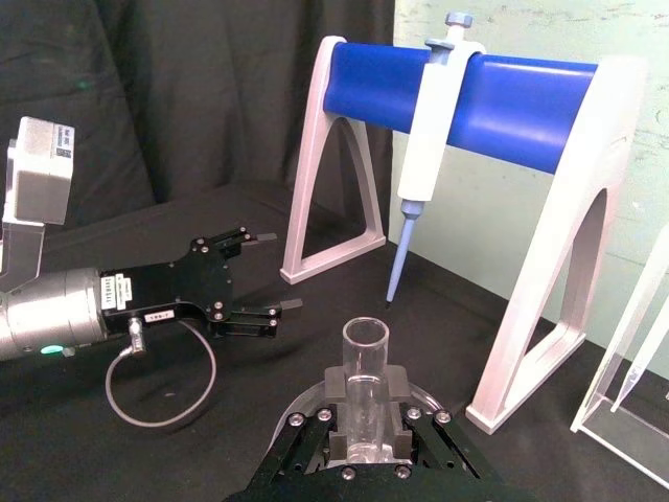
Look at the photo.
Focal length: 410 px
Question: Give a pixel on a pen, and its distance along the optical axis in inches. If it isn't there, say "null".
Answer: null

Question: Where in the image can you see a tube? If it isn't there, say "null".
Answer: <366, 382>

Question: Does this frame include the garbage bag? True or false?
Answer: False.

